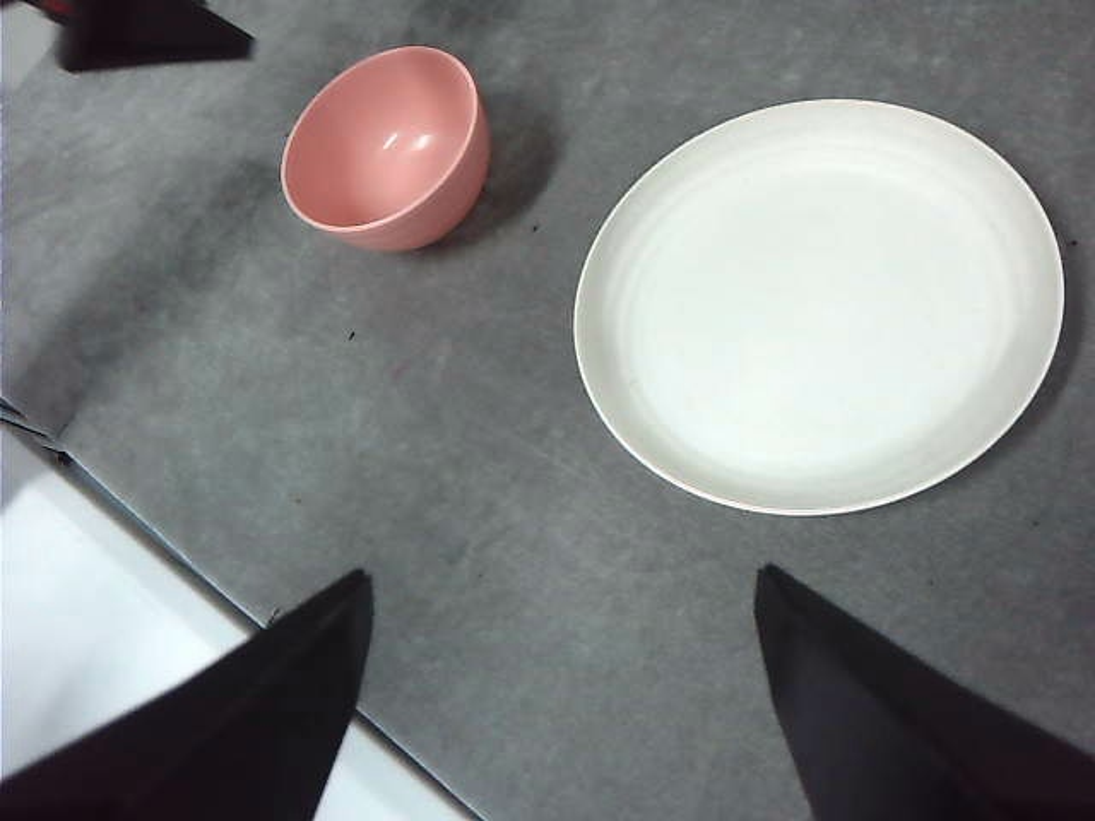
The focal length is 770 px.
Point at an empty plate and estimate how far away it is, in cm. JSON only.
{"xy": [822, 303], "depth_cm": 35.2}
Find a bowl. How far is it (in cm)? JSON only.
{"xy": [385, 149], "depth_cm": 47.2}
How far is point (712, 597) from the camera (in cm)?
32.4
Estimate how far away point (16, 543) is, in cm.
47.0
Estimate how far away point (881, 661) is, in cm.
8.9
